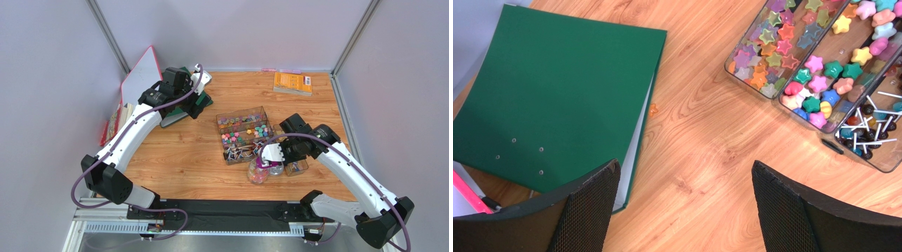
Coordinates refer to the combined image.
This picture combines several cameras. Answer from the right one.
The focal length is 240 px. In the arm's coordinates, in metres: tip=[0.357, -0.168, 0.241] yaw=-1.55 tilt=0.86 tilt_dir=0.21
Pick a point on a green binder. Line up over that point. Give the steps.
Green binder: at (552, 94)
Where the gripper would land: (717, 143)
Error right in the image: about -0.255 m
Error up in the image: about 0.074 m
Image right, in the arm's axes = (cos(yaw), sin(yaw)) = (cos(-1.55), sin(-1.55)) = (0.021, -1.000)
Image up, in the arm's axes = (-sin(yaw), cos(yaw)) = (1.000, 0.021)
Move = error right * image right + error up * image up = -0.255 * (0.021, -1.000) + 0.074 * (1.000, 0.021) = (0.069, 0.257) m
Goal = tip + move = (0.357, -0.168) + (0.069, 0.257) = (0.426, 0.089) m
Distance to move = sqrt(0.069^2 + 0.257^2) = 0.266 m
Already lined up (within 0.02 m)? 0.266 >= 0.02, so no
